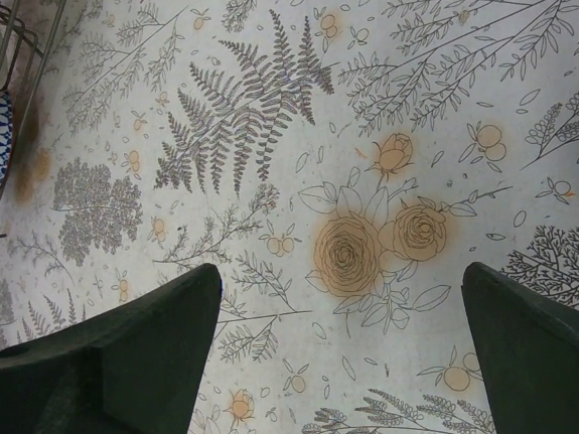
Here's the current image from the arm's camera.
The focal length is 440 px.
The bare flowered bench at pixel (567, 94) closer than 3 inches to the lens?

nope

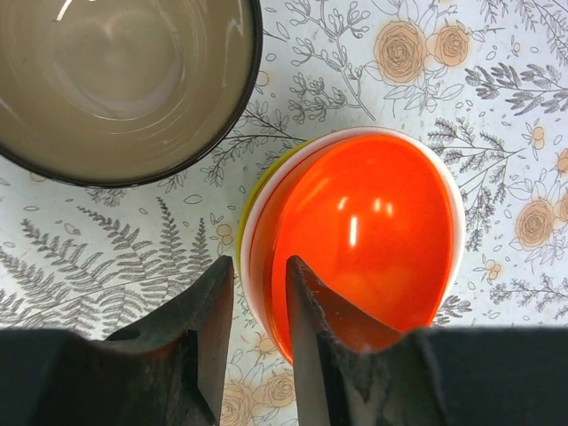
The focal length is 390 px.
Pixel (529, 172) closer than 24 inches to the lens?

yep

